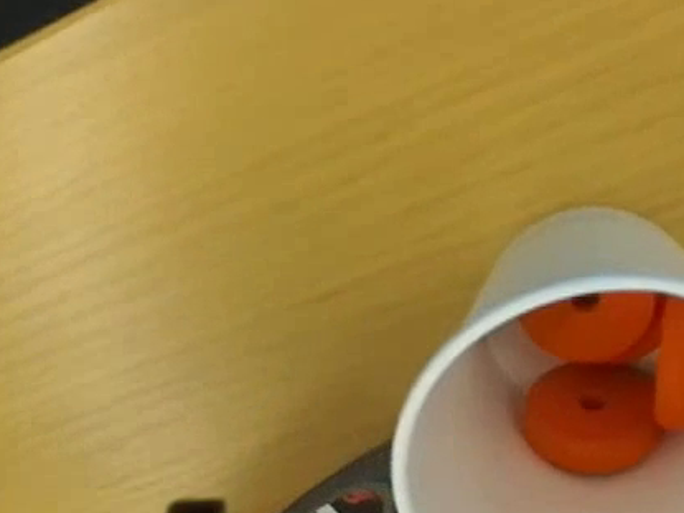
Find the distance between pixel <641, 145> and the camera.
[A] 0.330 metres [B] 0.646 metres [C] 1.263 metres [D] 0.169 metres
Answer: [A] 0.330 metres
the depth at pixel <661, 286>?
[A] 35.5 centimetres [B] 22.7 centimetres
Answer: [B] 22.7 centimetres
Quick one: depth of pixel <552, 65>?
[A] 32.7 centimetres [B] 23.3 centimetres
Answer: [A] 32.7 centimetres
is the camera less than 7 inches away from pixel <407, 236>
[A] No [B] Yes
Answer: [A] No
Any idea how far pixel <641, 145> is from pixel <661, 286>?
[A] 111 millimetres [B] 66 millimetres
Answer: [A] 111 millimetres
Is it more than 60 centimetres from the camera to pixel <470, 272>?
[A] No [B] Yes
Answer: [A] No
